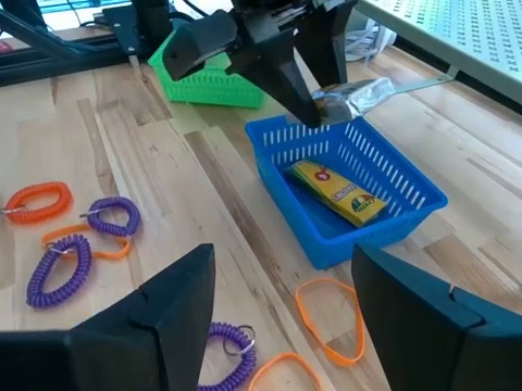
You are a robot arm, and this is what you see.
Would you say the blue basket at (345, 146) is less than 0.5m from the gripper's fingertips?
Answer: yes
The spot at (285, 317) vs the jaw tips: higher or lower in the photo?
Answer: lower
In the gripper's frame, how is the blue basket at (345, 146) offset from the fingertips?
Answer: right by 8.0cm, down by 2.6cm, forward by 26.8cm
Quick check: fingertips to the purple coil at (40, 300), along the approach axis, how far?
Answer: about 11.7cm
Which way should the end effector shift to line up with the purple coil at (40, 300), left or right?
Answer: left
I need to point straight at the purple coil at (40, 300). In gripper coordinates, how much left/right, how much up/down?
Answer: left by 17.1cm, down by 10.7cm
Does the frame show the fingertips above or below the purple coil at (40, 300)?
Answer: above
